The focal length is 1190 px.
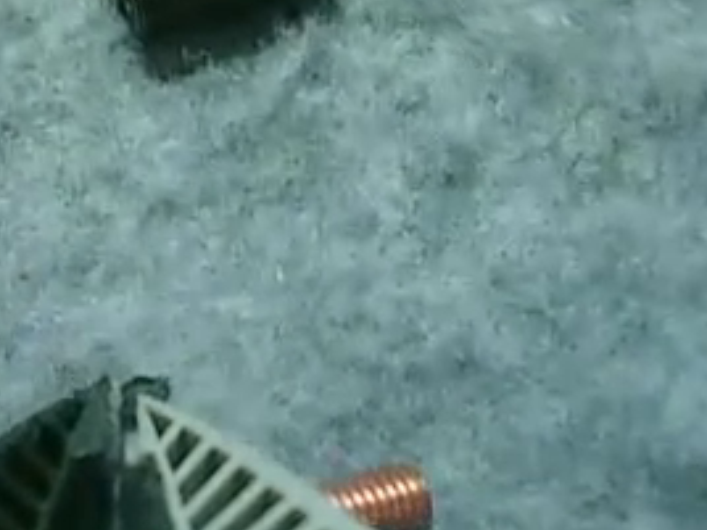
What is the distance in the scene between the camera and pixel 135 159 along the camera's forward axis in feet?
0.580

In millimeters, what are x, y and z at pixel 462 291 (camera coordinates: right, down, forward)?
(16, 4, 177)

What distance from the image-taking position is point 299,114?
183 millimetres

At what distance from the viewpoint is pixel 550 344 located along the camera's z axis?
17.6cm

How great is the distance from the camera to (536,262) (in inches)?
7.08

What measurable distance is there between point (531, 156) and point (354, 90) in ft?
0.094

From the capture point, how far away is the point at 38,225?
0.171 metres

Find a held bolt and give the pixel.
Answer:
(386, 499)

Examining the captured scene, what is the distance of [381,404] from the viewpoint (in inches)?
6.67

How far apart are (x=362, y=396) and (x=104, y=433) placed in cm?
5.3

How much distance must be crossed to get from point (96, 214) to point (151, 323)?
19mm

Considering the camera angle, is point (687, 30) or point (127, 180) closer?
point (127, 180)

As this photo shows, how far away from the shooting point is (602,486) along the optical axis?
0.557ft

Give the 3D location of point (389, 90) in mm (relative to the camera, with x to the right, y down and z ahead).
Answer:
(5, -27, 187)

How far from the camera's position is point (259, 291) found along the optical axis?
172mm

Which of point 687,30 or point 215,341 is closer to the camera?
point 215,341

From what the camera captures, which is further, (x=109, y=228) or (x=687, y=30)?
(x=687, y=30)
